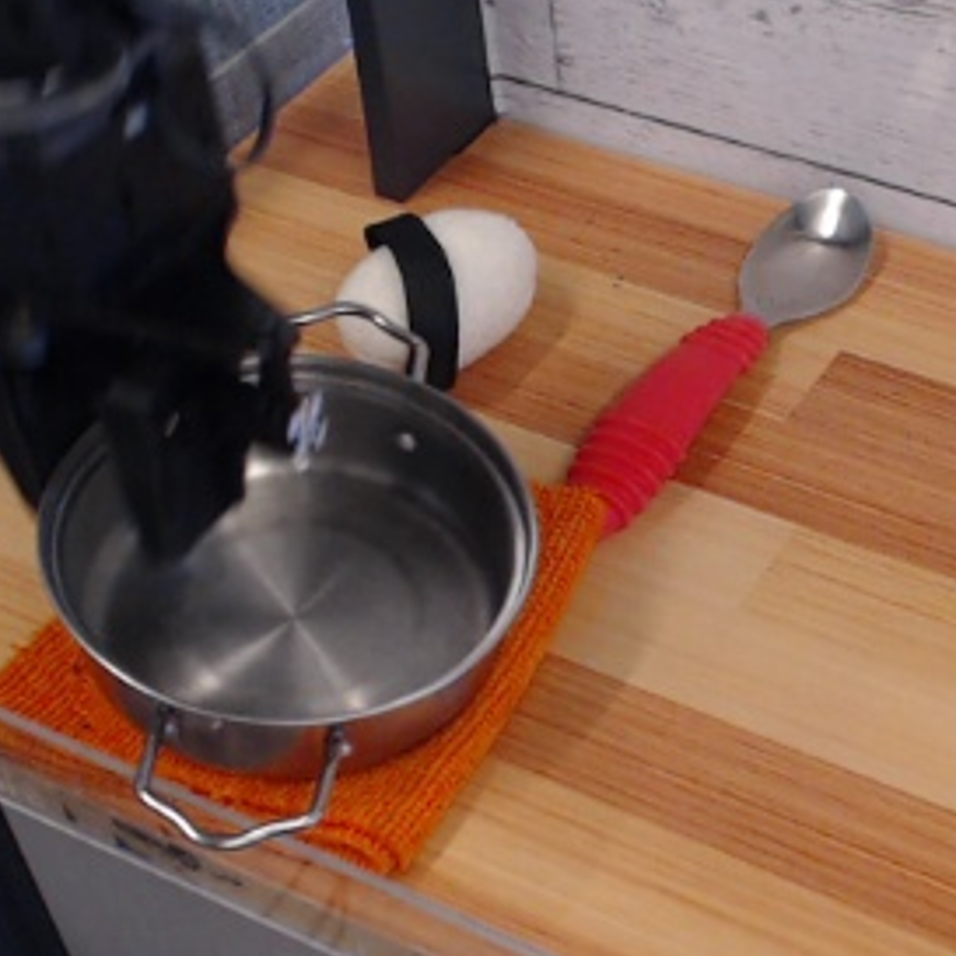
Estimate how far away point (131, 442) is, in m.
0.42
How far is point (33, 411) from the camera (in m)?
0.44
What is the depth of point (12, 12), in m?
0.37
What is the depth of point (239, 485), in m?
0.46
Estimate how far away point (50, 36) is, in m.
0.37
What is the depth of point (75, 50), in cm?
38.0
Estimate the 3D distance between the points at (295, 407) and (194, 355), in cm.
2.4
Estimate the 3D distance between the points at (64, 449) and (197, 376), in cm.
5.0
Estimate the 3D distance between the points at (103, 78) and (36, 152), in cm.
1.8
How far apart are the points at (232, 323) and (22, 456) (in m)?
0.07
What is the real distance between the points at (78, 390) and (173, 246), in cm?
4.9
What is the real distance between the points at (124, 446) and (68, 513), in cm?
4.5
